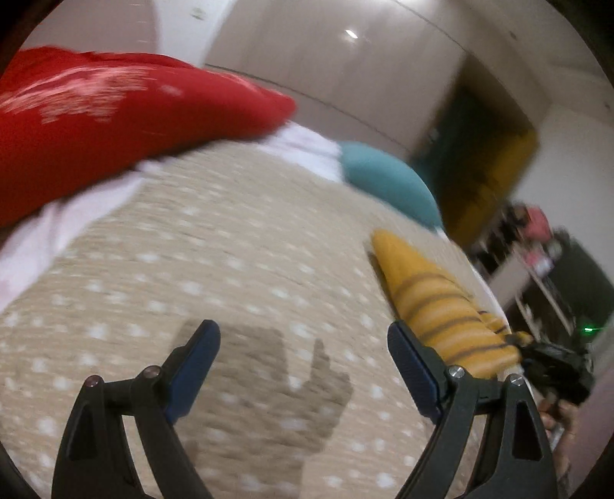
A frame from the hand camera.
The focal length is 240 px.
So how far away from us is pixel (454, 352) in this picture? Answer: Roughly 20.6 cm from the viewpoint.
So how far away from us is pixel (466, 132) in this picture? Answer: Roughly 235.8 cm from the viewpoint.
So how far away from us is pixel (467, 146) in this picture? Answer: Roughly 247.4 cm from the viewpoint.
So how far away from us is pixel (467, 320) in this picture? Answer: Roughly 23.1 cm from the viewpoint.
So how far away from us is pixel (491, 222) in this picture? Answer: Roughly 192.2 cm from the viewpoint.
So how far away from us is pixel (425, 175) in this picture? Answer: Roughly 282.6 cm from the viewpoint.
